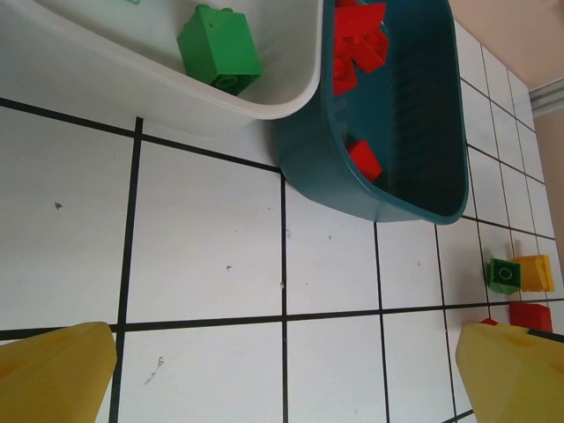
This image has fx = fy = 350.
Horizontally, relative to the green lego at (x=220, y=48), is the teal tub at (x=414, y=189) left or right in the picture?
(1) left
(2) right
(2)
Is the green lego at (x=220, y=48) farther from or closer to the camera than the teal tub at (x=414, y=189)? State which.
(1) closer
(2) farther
(1)
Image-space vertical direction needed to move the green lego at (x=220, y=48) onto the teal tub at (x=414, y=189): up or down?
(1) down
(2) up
(1)
